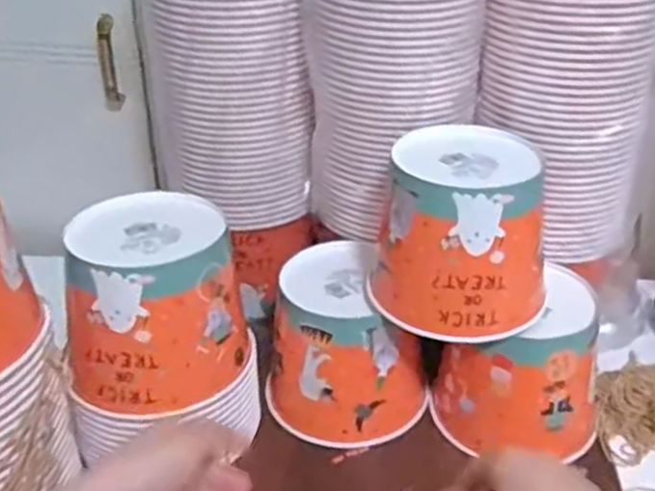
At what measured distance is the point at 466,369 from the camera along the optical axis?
69.3 cm

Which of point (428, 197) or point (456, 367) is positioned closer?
point (428, 197)

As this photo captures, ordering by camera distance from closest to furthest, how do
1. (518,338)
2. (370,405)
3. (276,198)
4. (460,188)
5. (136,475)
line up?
(136,475), (460,188), (518,338), (370,405), (276,198)

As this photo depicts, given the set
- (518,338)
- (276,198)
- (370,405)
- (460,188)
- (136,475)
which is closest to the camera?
(136,475)

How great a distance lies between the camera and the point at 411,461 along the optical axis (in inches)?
28.75

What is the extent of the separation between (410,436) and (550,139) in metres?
0.314

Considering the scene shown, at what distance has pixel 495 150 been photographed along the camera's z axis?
648 mm

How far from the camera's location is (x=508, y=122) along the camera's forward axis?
2.258 feet

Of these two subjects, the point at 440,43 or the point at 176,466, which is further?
the point at 440,43

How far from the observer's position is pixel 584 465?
2.308 ft

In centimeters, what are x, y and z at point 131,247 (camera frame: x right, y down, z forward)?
(-15.9, 0.1, 63.4)

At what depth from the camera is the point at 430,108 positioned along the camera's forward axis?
2.301 ft

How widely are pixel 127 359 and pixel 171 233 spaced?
10.9 centimetres

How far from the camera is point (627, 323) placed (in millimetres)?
790

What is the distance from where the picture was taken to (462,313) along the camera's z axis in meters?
0.623

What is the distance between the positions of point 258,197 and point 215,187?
0.146 ft

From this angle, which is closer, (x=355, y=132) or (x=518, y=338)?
(x=518, y=338)

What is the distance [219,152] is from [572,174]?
35.1 centimetres

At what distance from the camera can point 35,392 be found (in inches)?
22.06

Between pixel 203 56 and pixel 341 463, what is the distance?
0.404 m

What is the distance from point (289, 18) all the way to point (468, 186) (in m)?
0.255

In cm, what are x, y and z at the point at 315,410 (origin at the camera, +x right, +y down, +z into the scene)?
(-1.0, 15.2, 71.6)

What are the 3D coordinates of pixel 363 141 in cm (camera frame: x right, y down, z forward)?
(3.5, -10.2, 72.9)
